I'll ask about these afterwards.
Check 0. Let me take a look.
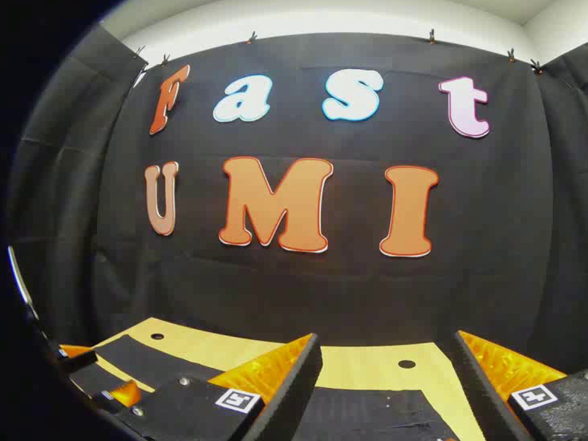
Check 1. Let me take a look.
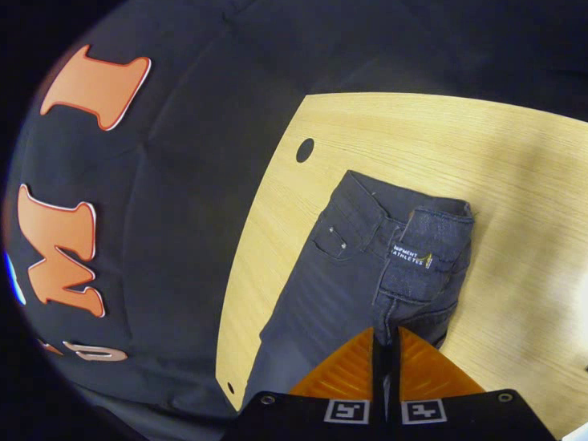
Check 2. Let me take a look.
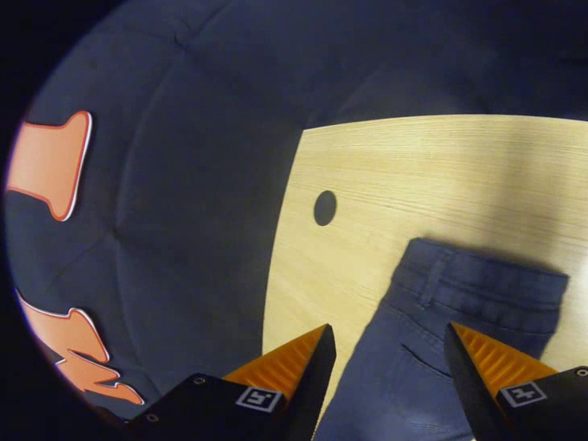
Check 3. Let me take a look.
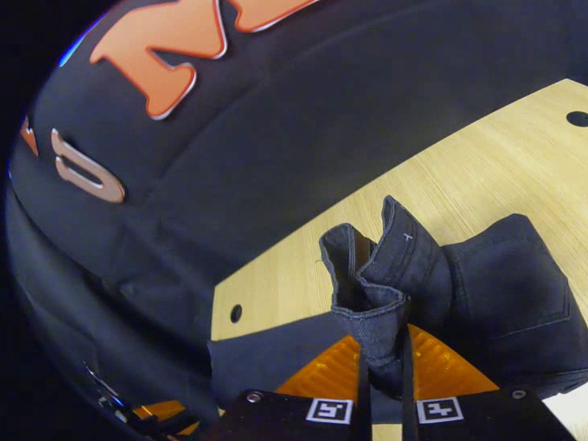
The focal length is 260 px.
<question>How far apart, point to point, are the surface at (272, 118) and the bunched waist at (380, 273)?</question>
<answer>314 mm</answer>
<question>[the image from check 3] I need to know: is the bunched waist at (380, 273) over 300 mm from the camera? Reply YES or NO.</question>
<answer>NO</answer>
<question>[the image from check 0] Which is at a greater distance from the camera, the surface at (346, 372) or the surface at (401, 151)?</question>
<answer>the surface at (401, 151)</answer>
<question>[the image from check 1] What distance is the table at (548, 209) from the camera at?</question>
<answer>137 mm</answer>
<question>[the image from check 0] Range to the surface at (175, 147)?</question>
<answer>810 mm</answer>
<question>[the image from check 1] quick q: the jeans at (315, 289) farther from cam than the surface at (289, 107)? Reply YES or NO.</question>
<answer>NO</answer>
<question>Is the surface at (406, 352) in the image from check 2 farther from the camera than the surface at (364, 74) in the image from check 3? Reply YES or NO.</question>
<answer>NO</answer>
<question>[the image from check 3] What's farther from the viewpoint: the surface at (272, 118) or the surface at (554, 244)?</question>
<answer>the surface at (272, 118)</answer>
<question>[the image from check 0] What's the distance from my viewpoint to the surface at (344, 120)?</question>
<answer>686 mm</answer>
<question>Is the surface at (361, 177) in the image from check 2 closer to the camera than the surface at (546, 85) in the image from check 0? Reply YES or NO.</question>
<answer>YES</answer>
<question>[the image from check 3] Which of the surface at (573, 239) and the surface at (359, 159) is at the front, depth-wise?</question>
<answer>the surface at (573, 239)</answer>
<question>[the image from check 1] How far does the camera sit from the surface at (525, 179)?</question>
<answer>158 mm</answer>
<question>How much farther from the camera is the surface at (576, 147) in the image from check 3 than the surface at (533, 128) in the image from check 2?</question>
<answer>53 mm</answer>
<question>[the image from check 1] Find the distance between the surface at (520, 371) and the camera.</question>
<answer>120 mm</answer>
